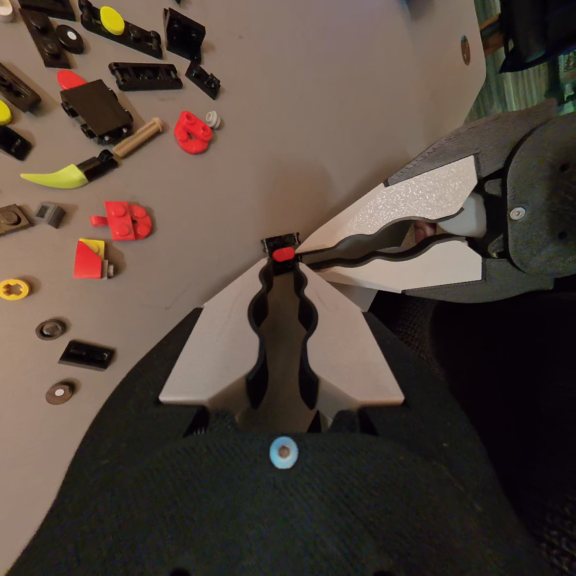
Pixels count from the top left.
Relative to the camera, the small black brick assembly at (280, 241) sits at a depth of 15 cm.
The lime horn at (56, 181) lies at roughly 9 cm from the camera.
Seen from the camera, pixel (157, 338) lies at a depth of 12 cm.
